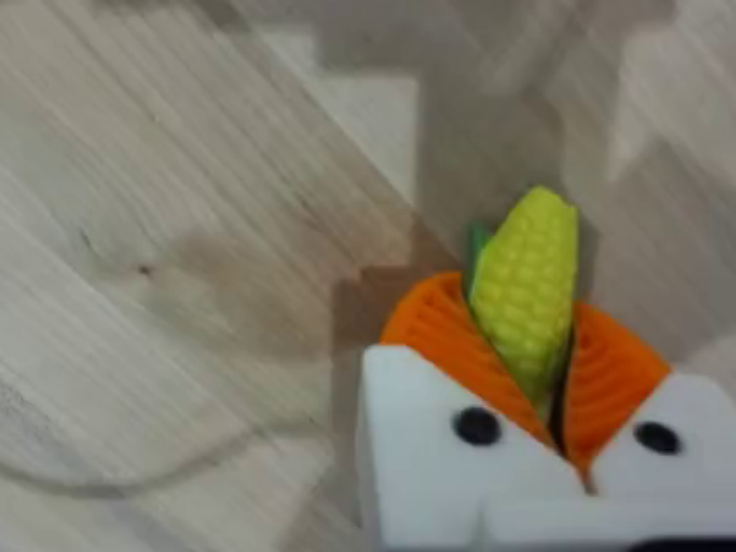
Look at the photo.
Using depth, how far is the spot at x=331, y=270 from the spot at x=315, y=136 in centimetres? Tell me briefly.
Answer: Around 4.2 centimeters.
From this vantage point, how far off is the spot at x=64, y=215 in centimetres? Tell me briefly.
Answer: Around 18.9 centimeters.
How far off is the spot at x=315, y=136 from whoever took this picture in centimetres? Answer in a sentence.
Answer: The depth is 18.5 centimeters.
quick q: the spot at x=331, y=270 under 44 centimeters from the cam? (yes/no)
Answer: yes
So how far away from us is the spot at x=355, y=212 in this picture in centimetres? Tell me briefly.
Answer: Depth: 19.3 centimeters.
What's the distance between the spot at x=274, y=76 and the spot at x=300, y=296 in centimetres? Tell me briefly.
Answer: Looks like 6.8 centimeters.
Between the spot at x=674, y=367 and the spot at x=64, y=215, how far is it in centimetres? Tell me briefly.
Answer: Around 20.5 centimeters, point to point.
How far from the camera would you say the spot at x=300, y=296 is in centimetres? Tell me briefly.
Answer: Roughly 20.1 centimeters.
